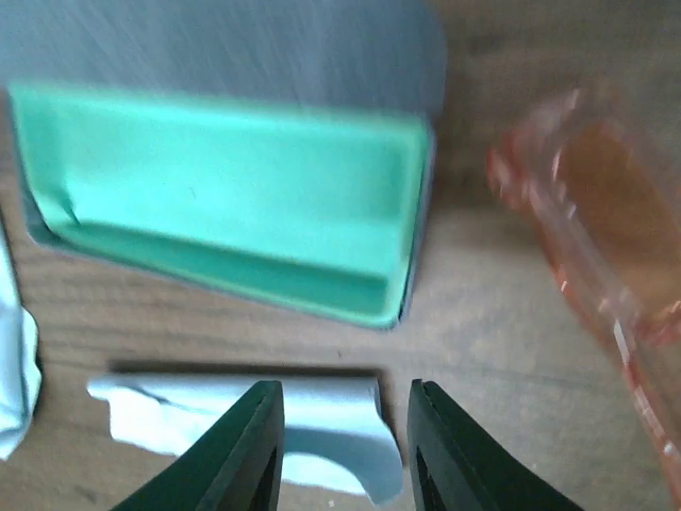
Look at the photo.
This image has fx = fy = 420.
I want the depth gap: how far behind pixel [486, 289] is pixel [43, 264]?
About 6.6cm

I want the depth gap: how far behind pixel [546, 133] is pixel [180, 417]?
About 6.6cm

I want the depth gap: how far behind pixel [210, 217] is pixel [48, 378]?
About 6.4cm

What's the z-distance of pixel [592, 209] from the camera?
About 11.9cm

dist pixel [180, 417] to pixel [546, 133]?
About 18.0cm

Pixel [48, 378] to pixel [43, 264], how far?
About 7.0cm

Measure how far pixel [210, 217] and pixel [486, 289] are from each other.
About 10.5cm

